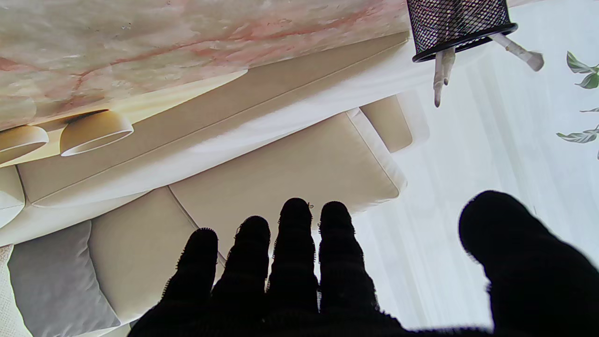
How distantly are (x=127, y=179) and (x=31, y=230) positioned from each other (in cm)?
18.5

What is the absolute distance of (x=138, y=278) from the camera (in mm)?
476

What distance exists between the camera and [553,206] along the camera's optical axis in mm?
625

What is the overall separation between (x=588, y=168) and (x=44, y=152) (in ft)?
4.01

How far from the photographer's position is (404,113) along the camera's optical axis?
57.4cm

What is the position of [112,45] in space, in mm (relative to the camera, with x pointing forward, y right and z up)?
(265, -187, 127)

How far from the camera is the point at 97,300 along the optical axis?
17.95 inches

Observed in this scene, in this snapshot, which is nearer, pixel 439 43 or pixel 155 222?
pixel 439 43

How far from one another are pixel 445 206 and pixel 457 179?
7.1cm

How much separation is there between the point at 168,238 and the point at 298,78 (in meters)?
0.41

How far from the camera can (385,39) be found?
575 millimetres

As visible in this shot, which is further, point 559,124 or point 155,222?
point 559,124

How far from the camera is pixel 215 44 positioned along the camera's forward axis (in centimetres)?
33.8

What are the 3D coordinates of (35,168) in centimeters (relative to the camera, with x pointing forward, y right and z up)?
(45.6, -46.2, -0.3)

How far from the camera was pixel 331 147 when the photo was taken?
548 millimetres

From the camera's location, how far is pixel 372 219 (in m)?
0.55

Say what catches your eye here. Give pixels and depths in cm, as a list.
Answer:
- holder [456, 23]: 23.3 cm

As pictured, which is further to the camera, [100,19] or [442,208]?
[442,208]
